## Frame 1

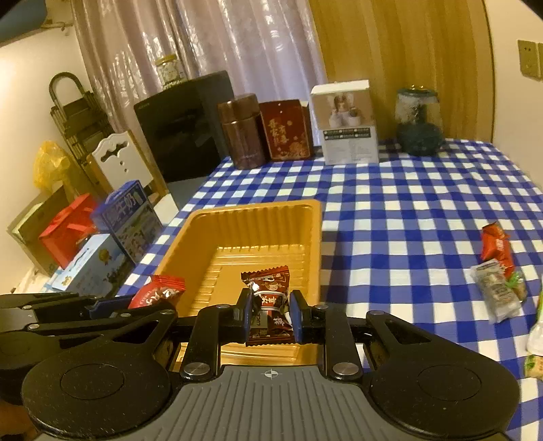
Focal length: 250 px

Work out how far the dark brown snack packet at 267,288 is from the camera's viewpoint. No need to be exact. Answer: 15cm
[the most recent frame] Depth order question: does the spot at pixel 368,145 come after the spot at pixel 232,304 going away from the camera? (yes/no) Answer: yes
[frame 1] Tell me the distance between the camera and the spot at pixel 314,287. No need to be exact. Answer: 25cm
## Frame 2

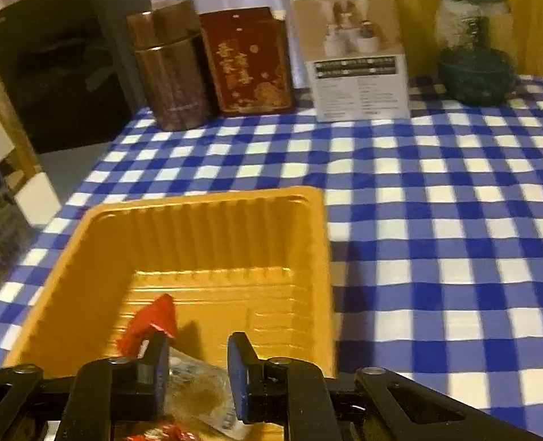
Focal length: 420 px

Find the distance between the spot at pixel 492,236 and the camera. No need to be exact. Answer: 36cm
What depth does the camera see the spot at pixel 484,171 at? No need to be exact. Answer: 43cm
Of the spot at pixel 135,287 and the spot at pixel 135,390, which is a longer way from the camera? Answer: the spot at pixel 135,287
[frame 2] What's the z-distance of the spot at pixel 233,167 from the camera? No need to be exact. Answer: 52cm
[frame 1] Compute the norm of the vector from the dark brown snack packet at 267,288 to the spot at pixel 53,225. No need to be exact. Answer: 123cm
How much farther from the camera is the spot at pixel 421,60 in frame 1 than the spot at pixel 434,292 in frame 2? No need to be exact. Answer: 13cm
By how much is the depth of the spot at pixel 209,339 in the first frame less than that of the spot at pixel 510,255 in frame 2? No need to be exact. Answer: 26cm
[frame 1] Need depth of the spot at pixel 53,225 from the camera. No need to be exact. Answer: 85cm
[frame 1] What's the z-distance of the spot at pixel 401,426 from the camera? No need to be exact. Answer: 4cm
